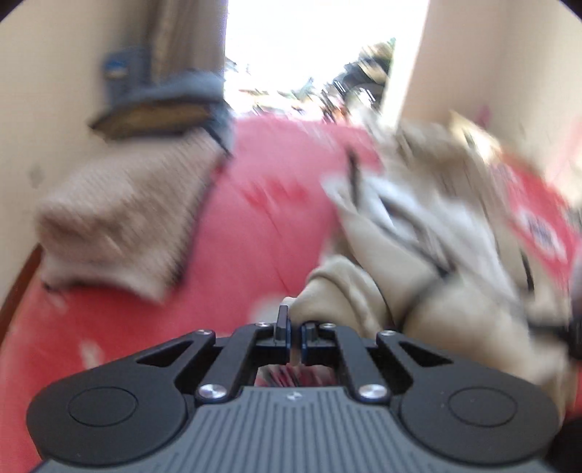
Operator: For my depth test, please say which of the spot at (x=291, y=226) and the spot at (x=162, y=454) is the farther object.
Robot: spot at (x=291, y=226)
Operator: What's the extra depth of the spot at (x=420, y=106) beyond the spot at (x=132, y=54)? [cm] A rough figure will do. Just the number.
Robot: 52
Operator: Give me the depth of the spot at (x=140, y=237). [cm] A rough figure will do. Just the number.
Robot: 28
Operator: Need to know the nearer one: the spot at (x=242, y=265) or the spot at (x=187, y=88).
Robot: spot at (x=242, y=265)
